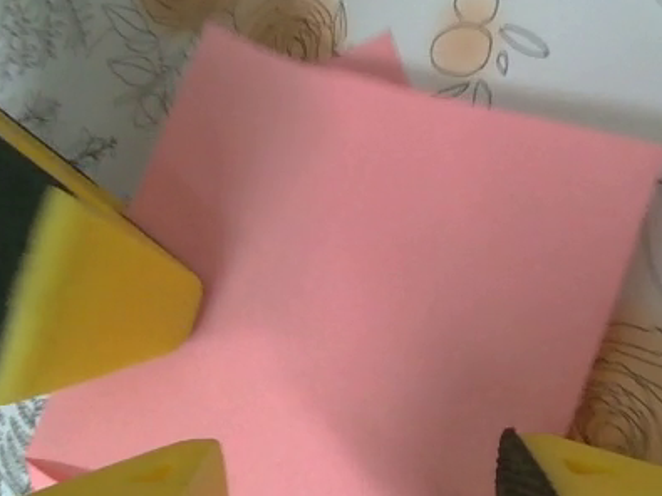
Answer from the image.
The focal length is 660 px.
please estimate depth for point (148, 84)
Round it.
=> 17 cm
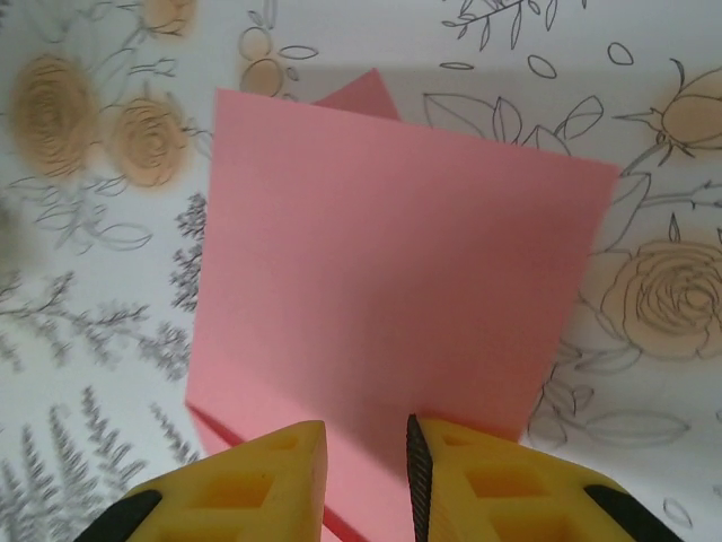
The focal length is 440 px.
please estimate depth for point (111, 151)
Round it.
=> 14 cm
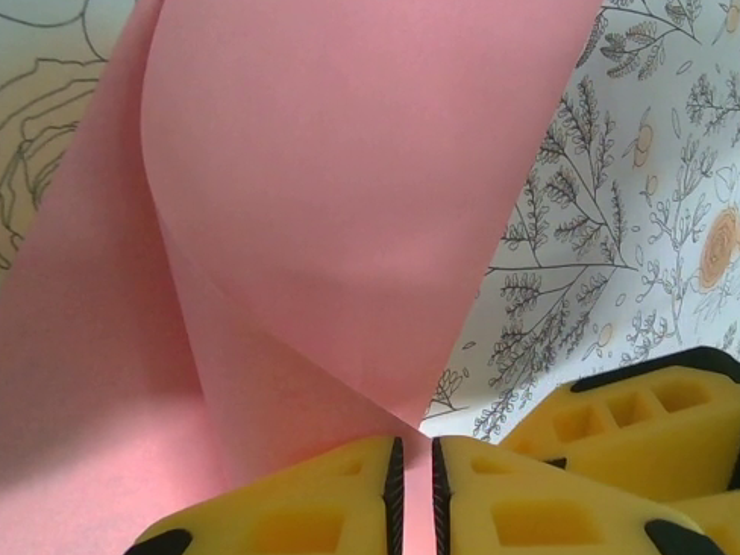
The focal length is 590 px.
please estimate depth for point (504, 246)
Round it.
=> 15 cm
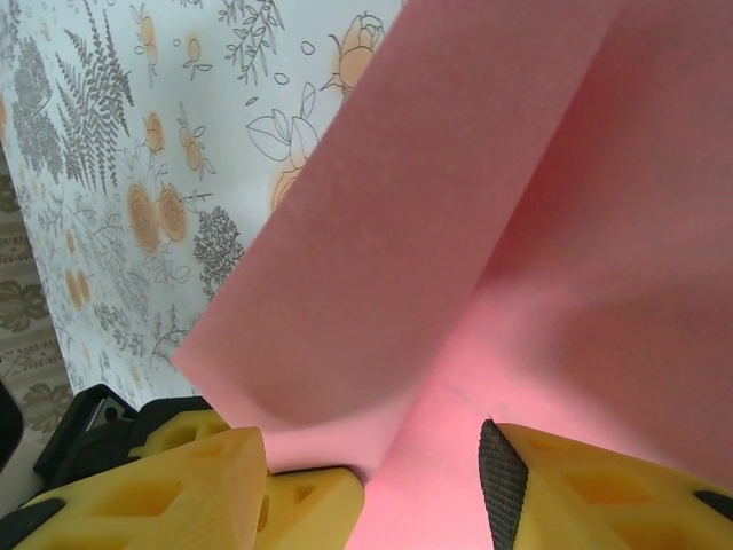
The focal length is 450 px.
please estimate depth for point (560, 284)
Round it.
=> 10 cm
